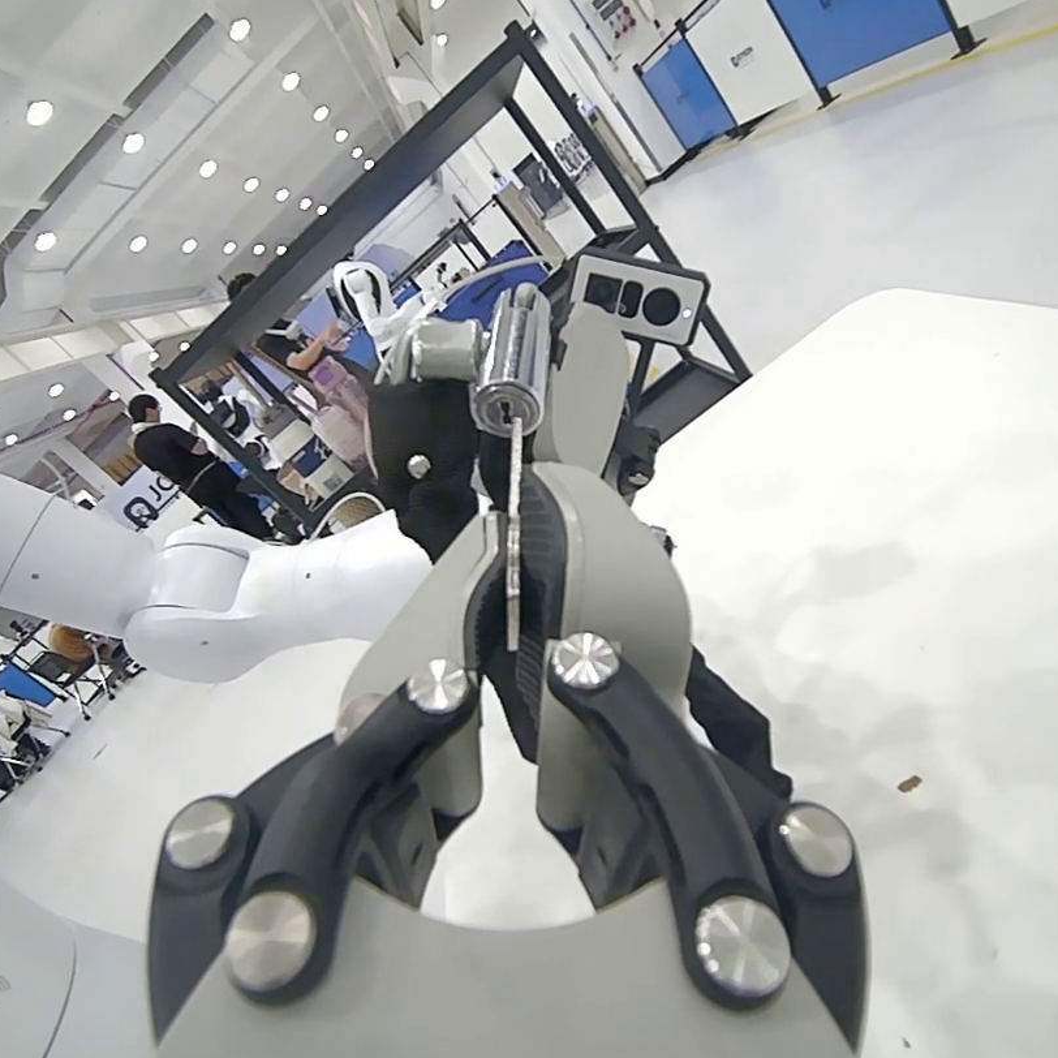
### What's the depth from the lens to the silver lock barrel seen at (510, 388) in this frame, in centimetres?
15.3 centimetres

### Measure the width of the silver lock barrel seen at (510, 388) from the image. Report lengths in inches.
0.7 inches

